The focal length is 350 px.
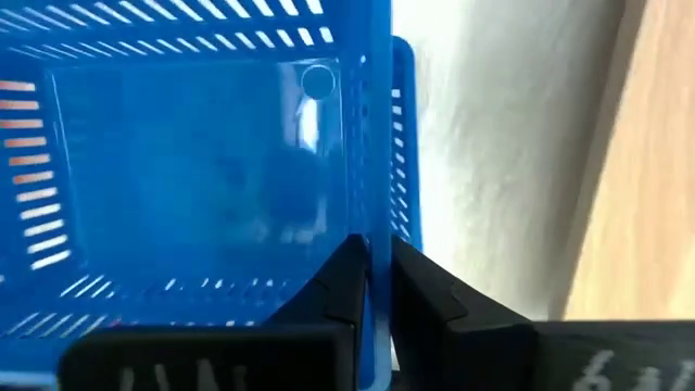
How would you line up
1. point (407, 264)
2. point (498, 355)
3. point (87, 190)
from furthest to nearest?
1. point (87, 190)
2. point (407, 264)
3. point (498, 355)

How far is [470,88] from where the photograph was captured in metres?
0.191

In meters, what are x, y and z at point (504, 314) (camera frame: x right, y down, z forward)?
(0.027, 0.020, 0.059)

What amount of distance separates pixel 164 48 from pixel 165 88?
0.076 ft

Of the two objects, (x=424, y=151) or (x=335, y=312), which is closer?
(x=335, y=312)

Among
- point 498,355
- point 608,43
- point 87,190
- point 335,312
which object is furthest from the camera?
point 87,190

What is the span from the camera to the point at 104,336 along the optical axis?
0.035 metres

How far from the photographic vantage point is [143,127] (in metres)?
0.202

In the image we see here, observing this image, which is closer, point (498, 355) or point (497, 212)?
point (498, 355)

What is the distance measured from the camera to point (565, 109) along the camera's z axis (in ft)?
0.621

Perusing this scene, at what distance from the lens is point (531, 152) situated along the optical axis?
0.197 meters

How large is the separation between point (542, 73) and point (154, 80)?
21.0 centimetres

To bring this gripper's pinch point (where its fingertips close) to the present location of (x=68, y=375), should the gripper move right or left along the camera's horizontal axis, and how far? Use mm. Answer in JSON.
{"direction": "left", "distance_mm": 38}

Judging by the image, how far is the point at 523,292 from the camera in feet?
0.722

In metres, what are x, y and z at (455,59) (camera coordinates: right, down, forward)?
(0.059, -0.072, 0.187)

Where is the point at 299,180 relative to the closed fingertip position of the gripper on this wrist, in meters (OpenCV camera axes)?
(-0.036, -0.027, 0.091)

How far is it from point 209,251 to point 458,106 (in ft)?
0.552

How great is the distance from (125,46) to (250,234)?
0.118m

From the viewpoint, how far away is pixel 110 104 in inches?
7.89

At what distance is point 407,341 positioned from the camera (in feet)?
0.252

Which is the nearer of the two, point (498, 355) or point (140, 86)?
point (498, 355)

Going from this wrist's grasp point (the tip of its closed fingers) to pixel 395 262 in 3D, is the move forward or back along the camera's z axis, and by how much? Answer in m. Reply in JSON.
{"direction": "back", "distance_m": 0.025}

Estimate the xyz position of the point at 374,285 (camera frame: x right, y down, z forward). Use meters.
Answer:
(0.007, 0.022, 0.086)

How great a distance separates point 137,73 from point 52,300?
0.133 m

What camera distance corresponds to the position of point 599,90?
185 millimetres

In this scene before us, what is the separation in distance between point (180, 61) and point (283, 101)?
0.194 ft

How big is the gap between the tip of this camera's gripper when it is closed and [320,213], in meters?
0.096
